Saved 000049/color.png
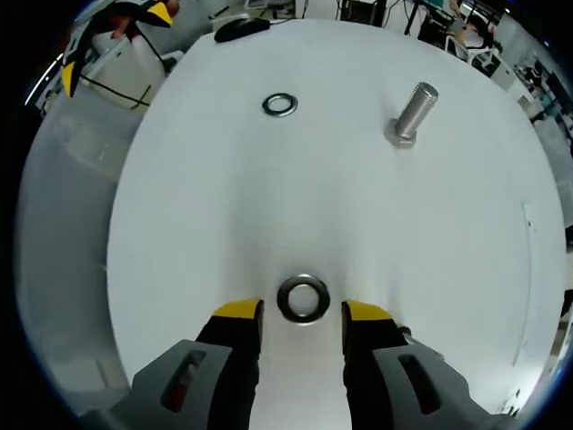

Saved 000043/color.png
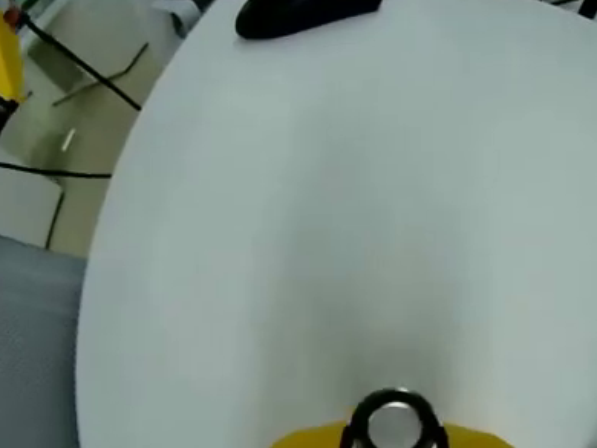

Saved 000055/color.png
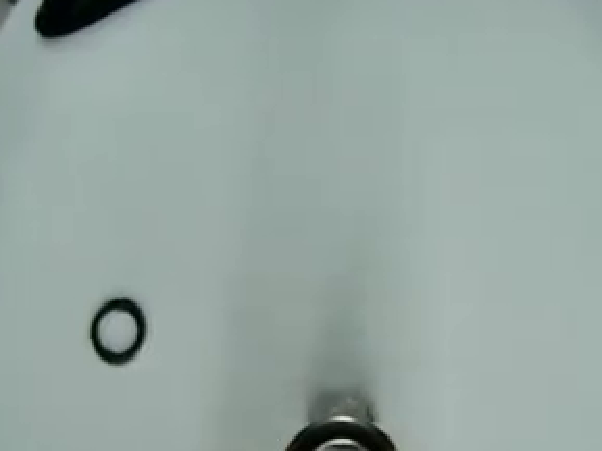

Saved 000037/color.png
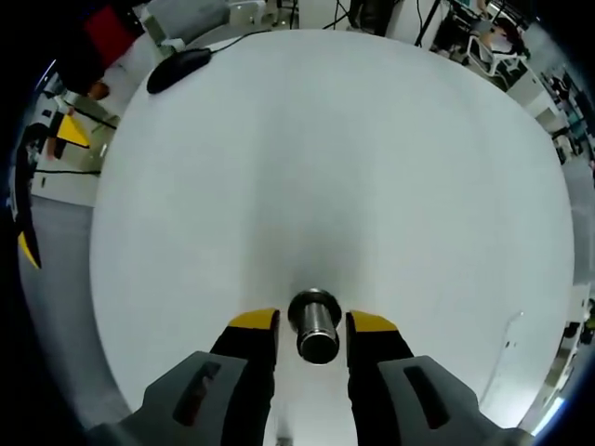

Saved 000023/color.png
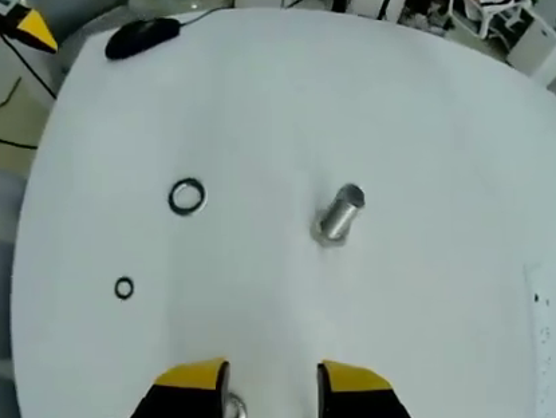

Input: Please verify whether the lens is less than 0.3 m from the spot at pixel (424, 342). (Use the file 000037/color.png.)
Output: yes
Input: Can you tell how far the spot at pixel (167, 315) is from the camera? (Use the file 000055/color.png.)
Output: Its depth is about 0.21 m.
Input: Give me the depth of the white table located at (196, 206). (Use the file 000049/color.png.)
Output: I'd say 0.14 m.
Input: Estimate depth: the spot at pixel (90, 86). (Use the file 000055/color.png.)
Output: Roughly 0.27 m from the viewpoint.
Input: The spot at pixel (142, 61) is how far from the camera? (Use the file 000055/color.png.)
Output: Its depth is about 0.27 m.
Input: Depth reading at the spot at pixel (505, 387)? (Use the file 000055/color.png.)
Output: Around 0.19 m.
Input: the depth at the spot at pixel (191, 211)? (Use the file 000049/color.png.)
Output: It's 0.14 m away.
